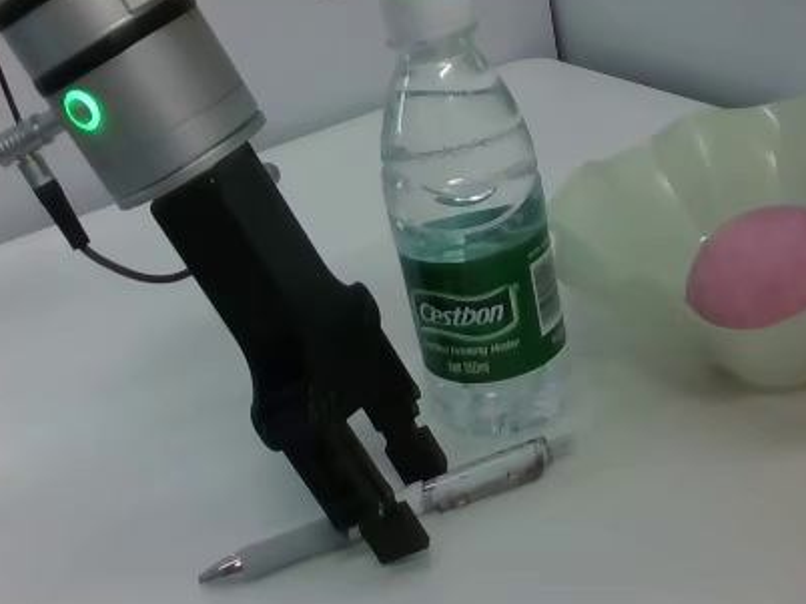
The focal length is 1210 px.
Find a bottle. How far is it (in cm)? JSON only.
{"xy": [462, 167], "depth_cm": 44.1}
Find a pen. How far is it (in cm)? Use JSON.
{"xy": [520, 466], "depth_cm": 46.3}
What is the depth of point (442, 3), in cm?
41.1
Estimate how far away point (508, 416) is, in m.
0.49
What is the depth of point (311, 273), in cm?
40.7
